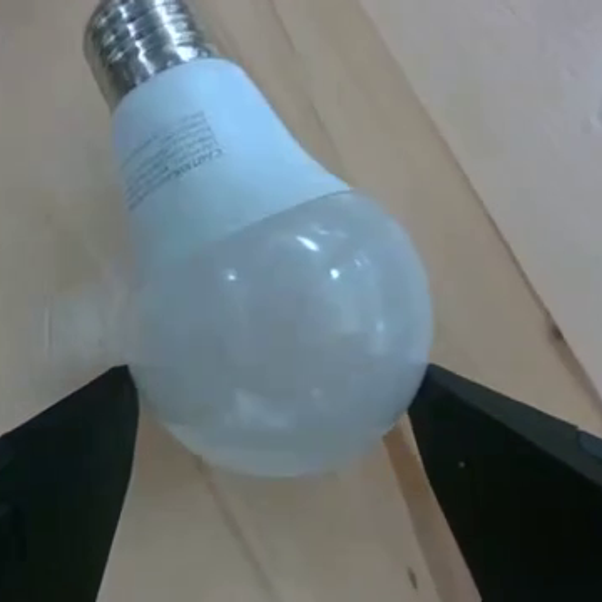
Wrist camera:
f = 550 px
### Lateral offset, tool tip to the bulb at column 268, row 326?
Roughly 0.6 centimeters left for the bulb.

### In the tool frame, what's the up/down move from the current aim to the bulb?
1.9 centimeters up in the tool frame.

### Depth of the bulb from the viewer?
The camera is 9.3 centimeters from the bulb.

